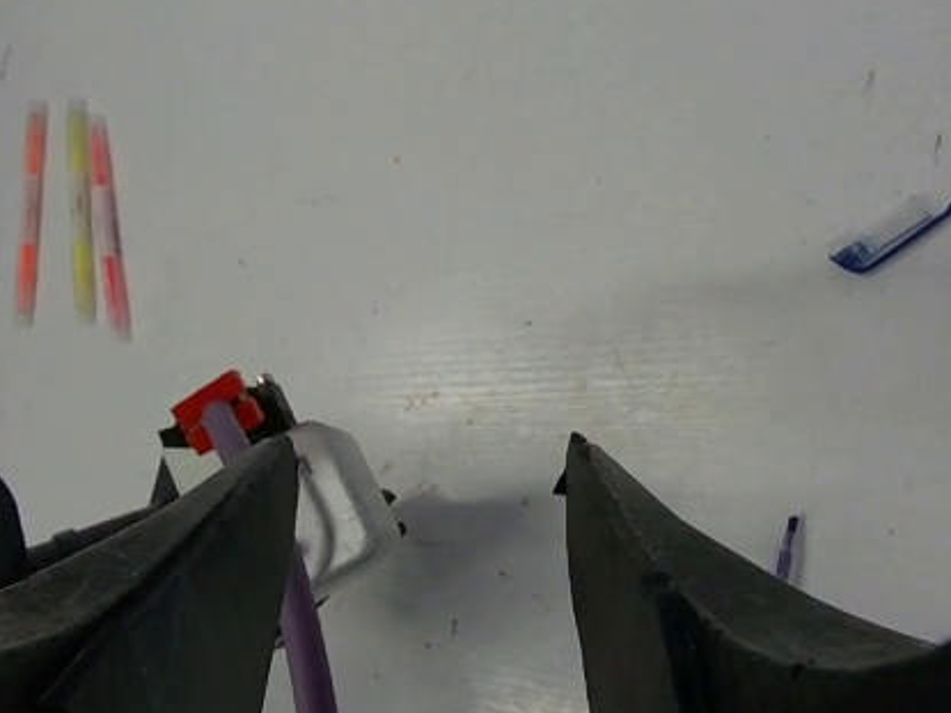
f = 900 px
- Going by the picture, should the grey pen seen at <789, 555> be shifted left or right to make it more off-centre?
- right
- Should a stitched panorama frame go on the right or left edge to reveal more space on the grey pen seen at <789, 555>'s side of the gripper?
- right
